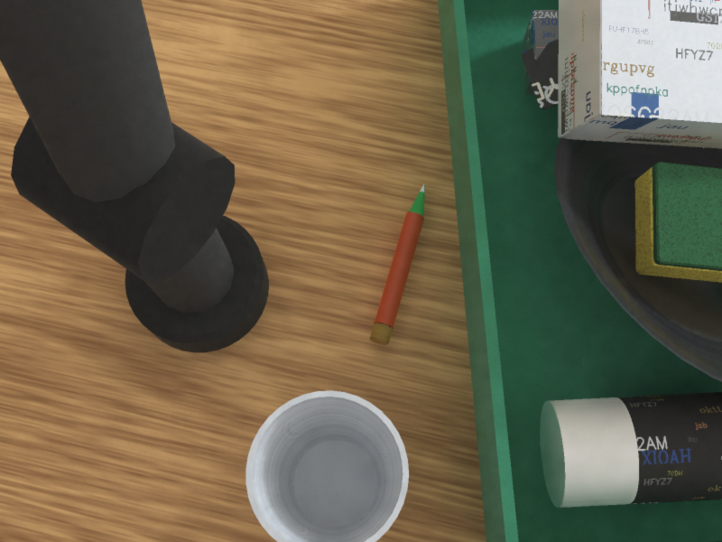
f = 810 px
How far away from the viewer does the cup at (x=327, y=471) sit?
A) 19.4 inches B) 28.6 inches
A
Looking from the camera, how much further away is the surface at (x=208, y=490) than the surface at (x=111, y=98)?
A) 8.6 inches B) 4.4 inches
A
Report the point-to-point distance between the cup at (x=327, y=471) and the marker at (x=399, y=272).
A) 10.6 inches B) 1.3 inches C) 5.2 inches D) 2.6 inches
C
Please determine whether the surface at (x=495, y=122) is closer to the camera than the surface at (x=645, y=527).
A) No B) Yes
A
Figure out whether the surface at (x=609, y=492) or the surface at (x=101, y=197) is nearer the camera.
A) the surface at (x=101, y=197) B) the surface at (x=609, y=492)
A
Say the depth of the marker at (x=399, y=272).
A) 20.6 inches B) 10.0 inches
A
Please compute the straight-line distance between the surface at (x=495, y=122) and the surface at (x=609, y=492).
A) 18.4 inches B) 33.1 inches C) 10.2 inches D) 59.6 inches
C
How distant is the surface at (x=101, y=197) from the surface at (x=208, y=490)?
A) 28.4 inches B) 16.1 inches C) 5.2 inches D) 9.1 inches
D
